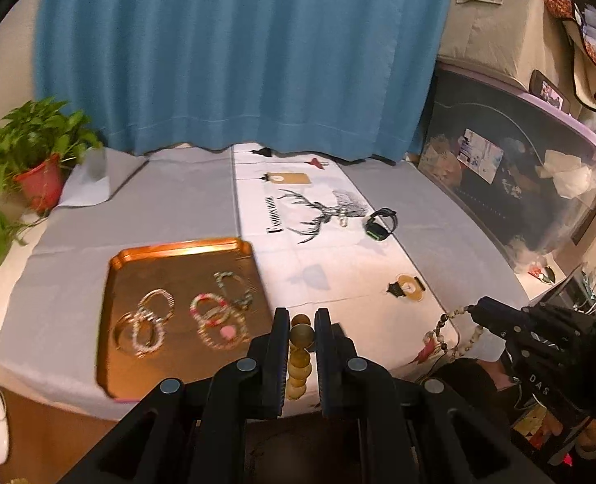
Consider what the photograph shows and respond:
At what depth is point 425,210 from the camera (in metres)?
0.635

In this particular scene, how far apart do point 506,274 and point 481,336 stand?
0.821ft

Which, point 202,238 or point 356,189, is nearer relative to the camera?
point 202,238

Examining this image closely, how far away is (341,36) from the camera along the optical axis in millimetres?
507

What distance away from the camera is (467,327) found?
358mm

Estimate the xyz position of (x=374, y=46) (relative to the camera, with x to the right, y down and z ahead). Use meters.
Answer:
(0.204, -0.533, 0.509)

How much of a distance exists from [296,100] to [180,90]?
34.2 cm

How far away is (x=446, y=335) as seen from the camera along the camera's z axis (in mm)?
343

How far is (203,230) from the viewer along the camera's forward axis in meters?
0.452

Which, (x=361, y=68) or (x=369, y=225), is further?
(x=361, y=68)

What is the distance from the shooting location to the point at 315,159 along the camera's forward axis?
2.520ft

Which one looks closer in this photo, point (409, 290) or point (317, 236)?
point (409, 290)

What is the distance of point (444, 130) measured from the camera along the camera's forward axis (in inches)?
27.30

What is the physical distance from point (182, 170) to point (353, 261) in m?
0.501

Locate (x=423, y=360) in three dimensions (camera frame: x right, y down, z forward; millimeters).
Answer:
(191, 179, 319)

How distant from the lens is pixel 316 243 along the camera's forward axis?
1.536 ft

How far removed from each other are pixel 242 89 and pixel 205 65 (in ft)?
0.435

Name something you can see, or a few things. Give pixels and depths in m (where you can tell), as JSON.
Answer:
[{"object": "blue curtain", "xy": [242, 54], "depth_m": 0.538}, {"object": "potted plant", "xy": [33, 165]}, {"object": "copper tray", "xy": [181, 251], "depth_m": 0.399}, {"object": "dark storage bin", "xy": [521, 177]}]
